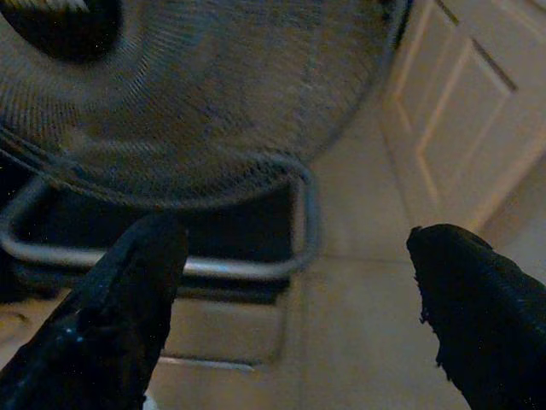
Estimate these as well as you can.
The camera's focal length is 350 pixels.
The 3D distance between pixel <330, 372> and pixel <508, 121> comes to 605 millimeters.
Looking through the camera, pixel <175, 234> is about 94 millimeters away.
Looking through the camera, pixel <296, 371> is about 739 millimeters away.
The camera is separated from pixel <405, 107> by 1009 millimeters.
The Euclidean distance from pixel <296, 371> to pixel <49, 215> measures 563 millimeters.
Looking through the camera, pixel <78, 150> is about 350 millimeters away.
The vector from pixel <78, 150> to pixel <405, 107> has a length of 909 millimeters.
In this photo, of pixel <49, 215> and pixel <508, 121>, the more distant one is pixel <508, 121>.
